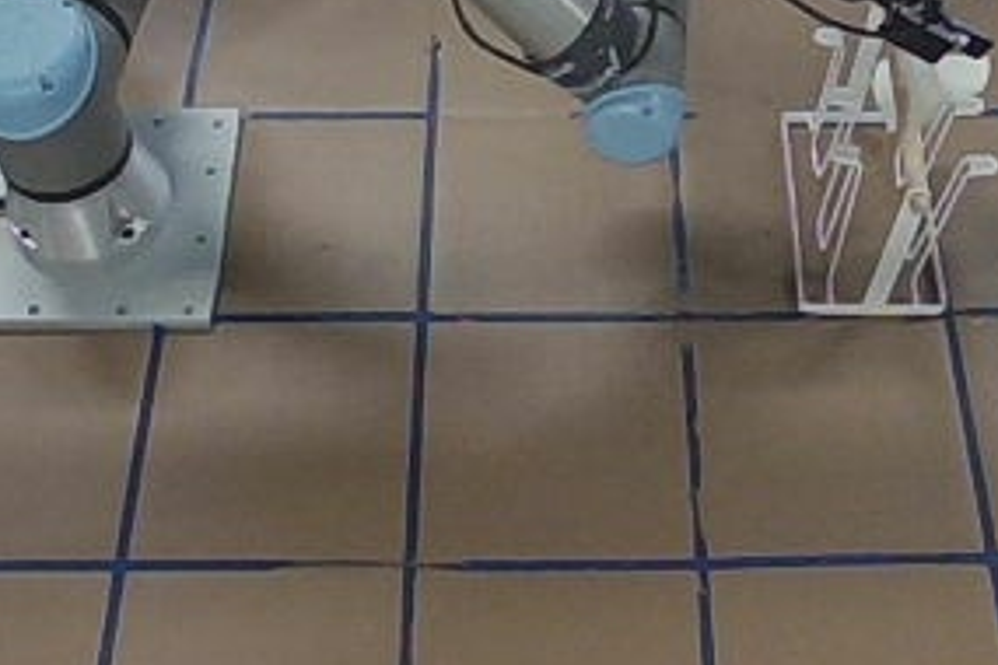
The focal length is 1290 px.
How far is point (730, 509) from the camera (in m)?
1.085
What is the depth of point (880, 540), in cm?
106.7
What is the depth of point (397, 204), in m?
1.248
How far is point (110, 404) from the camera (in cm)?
114.0
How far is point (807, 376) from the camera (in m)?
1.148
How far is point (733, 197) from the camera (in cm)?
124.8
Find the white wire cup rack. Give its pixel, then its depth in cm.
(863, 239), 121.2 cm
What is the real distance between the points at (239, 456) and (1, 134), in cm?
32.7
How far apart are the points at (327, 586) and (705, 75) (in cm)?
64.7
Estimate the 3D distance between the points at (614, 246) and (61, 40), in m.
0.511
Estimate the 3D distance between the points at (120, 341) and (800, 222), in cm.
63.9
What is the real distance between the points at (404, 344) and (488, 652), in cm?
29.7
